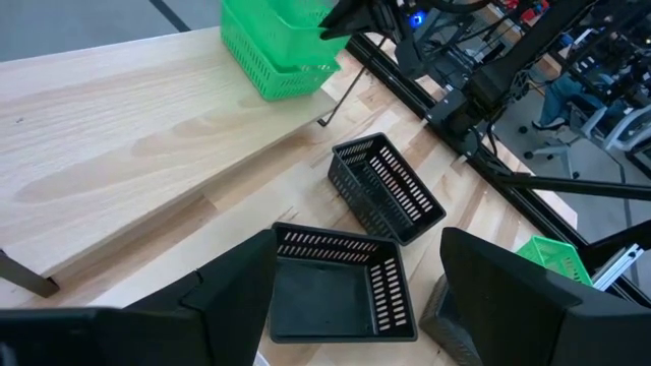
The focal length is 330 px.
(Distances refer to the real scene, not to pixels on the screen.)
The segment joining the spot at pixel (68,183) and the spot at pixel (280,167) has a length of 23.2 cm.
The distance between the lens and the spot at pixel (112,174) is 29.1 cm.
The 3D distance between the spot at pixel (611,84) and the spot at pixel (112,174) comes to 221.6 cm.
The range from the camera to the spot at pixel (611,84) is 167.8 cm.
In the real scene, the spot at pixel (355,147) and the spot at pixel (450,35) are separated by 280.0 cm, point to point.
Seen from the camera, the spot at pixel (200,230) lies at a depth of 34.6 cm.
